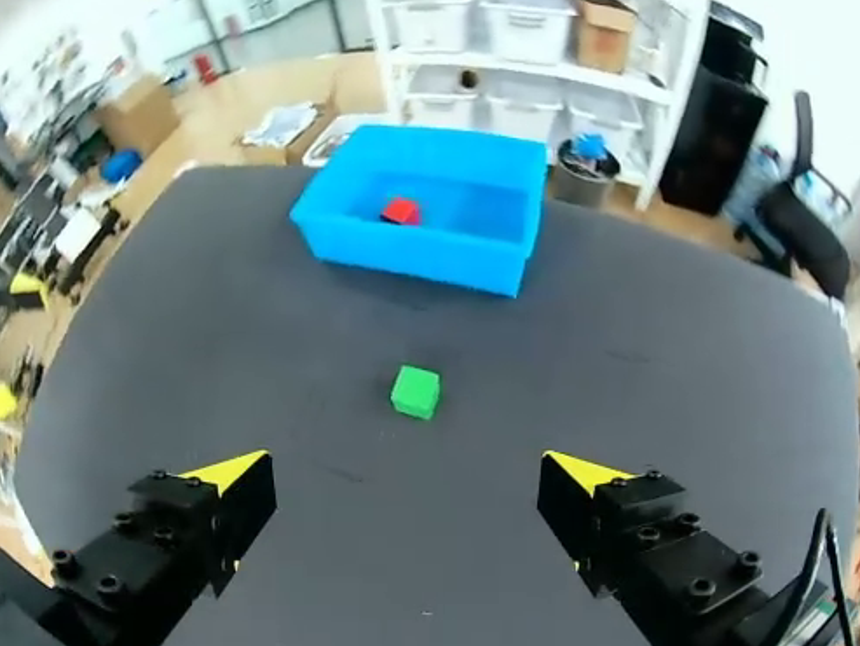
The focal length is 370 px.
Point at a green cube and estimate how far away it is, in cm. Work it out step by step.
Location: (414, 391)
Endpoints: (392, 384), (439, 400)
Apparent size = sqrt((439 - 392)**2 + (400 - 384)**2) = 50 px
Physical size ~ 3.6 cm
Depth = focal length * physical size / apparent size = 370 * 3.6 / 50 = 26.6 cm
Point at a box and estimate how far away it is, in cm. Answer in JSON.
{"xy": [409, 255], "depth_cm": 32.8}
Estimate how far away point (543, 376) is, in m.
0.294
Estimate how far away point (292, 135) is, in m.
1.406
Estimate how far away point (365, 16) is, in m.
2.356
